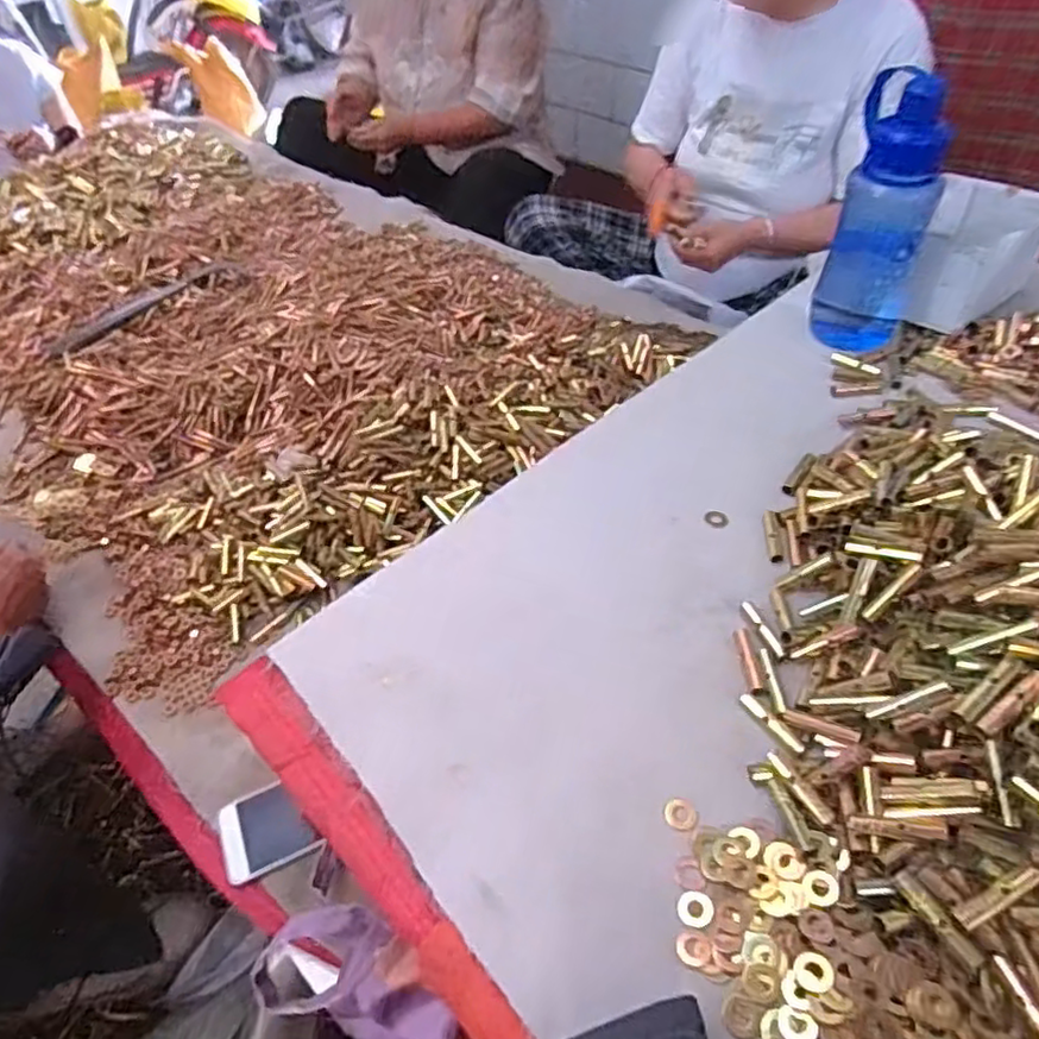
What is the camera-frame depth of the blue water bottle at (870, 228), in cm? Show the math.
Opposite edges: (924, 71), (847, 352)
Actual size across the view ≈ 25.0 cm
Size in pixels = √((924 - 847)² + (352 - 71)²) = 291 px
Focal length ≈ 740 px
Depth = focal length · actual size / size in pixels = 740 · 25.0 / 291 = 63.6 cm
